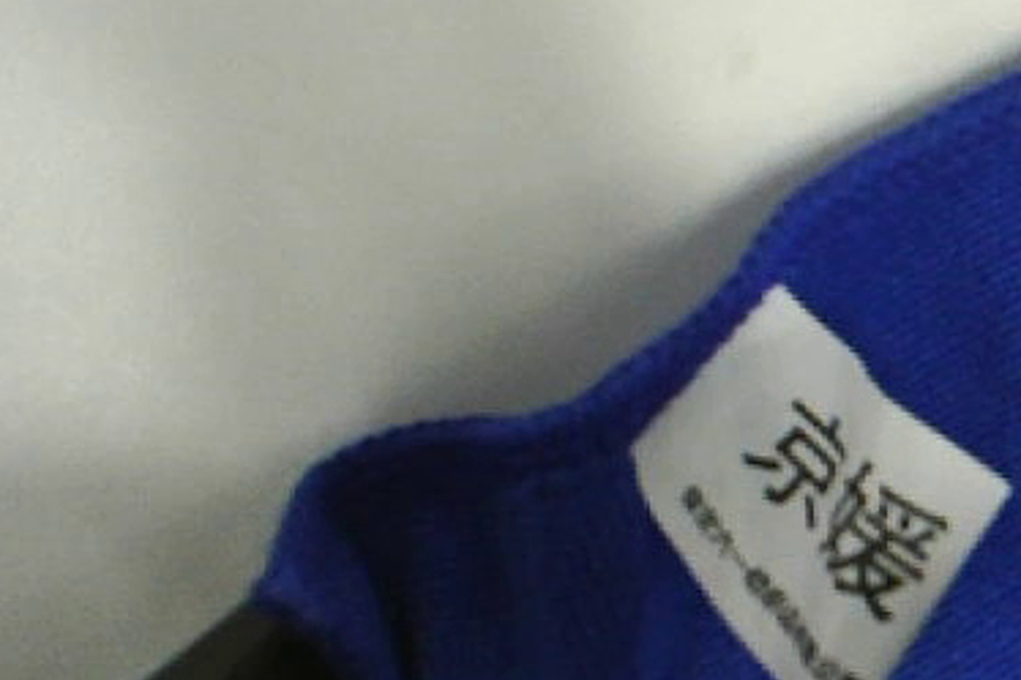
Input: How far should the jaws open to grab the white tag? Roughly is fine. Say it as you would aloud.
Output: thirty-two millimetres
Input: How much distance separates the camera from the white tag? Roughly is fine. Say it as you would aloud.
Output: one hundred twenty-nine millimetres
